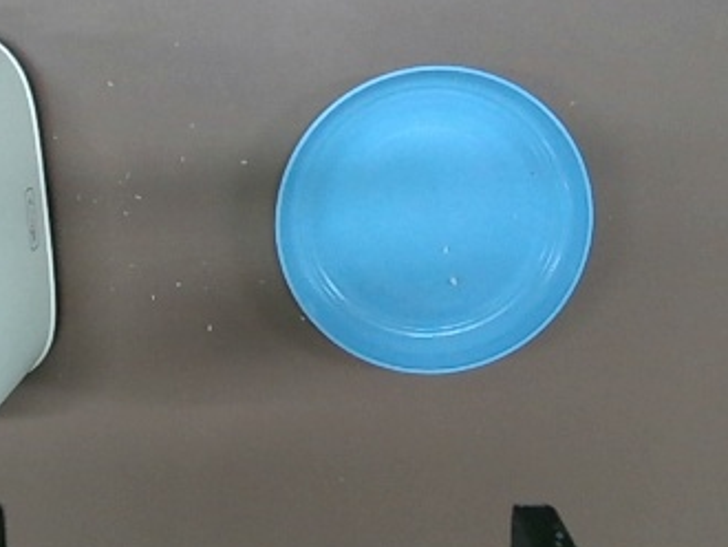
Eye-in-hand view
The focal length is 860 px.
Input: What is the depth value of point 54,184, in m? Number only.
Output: 0.541
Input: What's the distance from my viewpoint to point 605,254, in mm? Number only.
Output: 576
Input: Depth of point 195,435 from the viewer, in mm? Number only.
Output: 599
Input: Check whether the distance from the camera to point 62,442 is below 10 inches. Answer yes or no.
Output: No
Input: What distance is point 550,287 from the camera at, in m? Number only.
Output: 0.562
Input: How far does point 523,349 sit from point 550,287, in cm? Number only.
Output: 5.4
